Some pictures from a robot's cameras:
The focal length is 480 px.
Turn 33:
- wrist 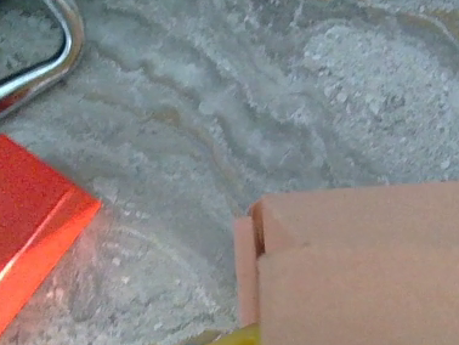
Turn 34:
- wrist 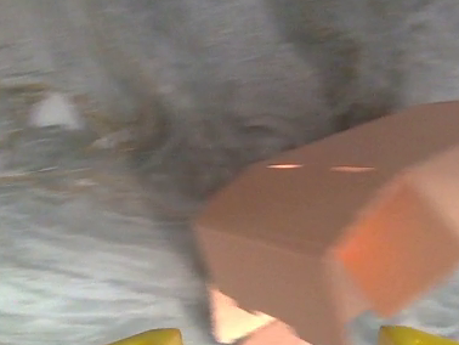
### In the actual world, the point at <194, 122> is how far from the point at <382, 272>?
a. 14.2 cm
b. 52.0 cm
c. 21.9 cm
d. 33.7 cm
a

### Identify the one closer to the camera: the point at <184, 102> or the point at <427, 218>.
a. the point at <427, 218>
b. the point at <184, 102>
a

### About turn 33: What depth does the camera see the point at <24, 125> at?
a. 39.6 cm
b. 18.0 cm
b

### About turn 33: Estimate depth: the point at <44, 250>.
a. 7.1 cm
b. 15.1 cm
b

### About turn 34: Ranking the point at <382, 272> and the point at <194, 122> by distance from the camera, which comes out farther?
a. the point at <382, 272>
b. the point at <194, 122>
b

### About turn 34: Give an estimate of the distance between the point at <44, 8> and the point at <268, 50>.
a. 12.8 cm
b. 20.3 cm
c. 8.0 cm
a

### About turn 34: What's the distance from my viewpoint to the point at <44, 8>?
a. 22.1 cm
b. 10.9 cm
a

